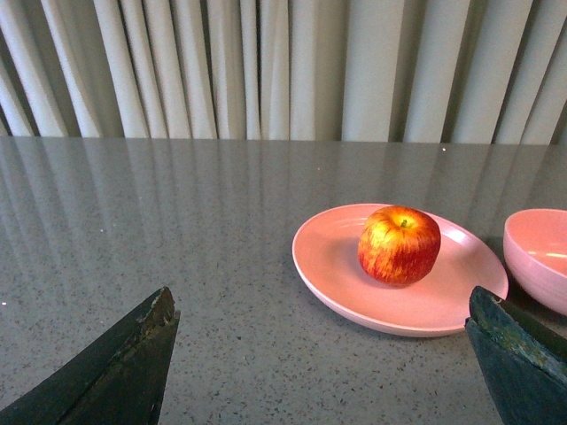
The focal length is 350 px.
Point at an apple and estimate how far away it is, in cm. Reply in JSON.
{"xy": [400, 239], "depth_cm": 29.3}
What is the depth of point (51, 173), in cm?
57.2
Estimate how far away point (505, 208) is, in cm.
48.7
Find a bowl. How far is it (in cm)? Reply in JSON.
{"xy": [534, 232], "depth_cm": 35.9}
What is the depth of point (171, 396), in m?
0.235
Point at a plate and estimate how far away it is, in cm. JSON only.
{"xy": [430, 307], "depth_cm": 30.9}
